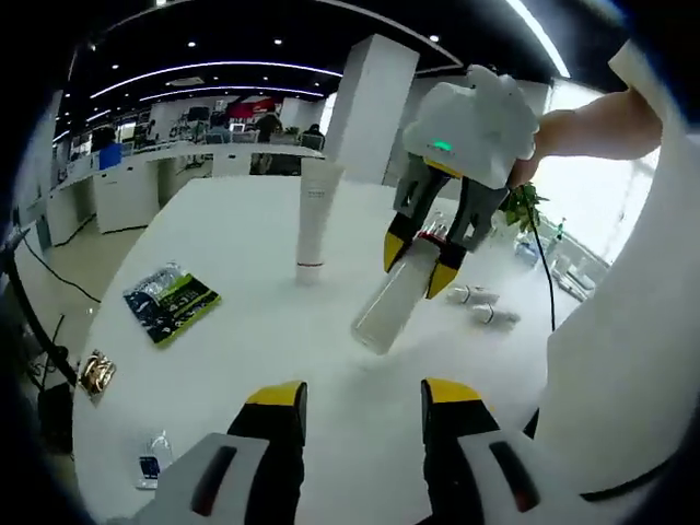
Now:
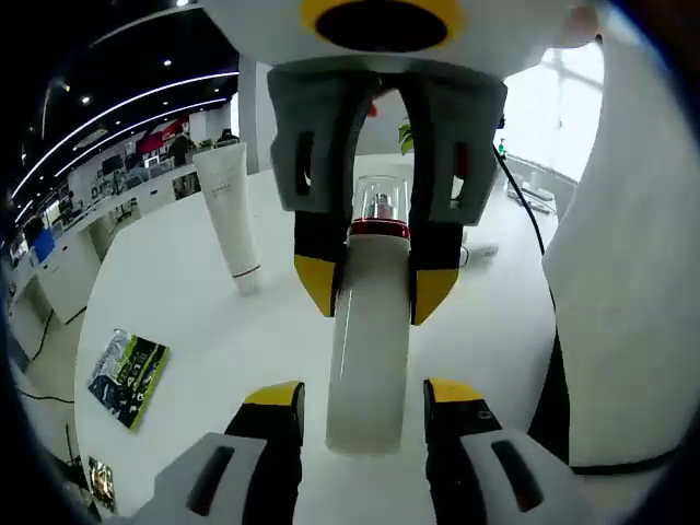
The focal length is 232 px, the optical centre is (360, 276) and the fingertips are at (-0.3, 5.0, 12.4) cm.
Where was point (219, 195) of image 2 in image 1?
[312, 197]
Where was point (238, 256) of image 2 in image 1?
[308, 249]
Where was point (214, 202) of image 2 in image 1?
[307, 200]
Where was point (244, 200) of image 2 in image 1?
[330, 210]
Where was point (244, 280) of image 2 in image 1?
[305, 271]
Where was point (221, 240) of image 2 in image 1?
[300, 230]
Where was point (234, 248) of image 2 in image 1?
[307, 242]
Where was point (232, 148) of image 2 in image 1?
[335, 165]
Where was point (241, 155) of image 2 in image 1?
[340, 174]
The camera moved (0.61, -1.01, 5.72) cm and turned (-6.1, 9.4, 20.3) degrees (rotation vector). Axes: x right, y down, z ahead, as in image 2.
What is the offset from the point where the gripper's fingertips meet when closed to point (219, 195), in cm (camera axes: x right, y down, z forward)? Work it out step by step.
Same point in image 1: (312, 197)
Lens distortion: too large to triangulate
Depth by eye ≈ 19.9 cm
Right of the camera ≈ -14.8 cm
Down from the camera ≈ -8.6 cm
From the fingertips = (right, down, depth) - fingertips = (-14.8, -8.6, 19.9) - (-0.3, 5.0, 12.4) = (-14.5, -13.6, 7.5) cm
Between the fingers? no
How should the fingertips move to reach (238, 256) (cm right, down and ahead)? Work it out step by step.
Same point in image 1: (308, 249)
Lens distortion: too large to triangulate
Depth by eye ≈ 24.7 cm
Right of the camera ≈ -14.4 cm
Down from the camera ≈ -2.4 cm
From the fingertips = (right, down, depth) - fingertips = (-14.4, -2.4, 24.7) - (-0.3, 5.0, 12.4) = (-14.1, -7.4, 12.3) cm
Between the fingers? no
